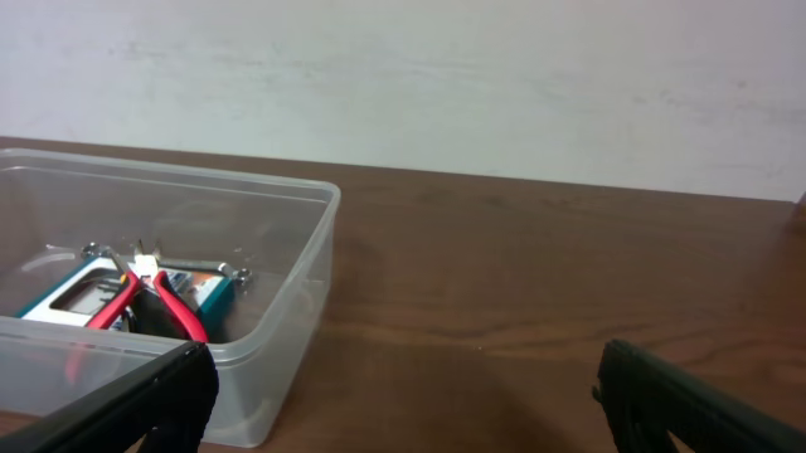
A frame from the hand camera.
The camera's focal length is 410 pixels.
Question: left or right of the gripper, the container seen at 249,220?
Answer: Left.

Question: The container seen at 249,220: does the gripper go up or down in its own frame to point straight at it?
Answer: Down.

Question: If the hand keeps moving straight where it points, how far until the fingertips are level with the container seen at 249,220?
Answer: 251 mm.

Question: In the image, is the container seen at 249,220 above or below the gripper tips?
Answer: Above.

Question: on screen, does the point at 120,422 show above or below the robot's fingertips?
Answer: Below.

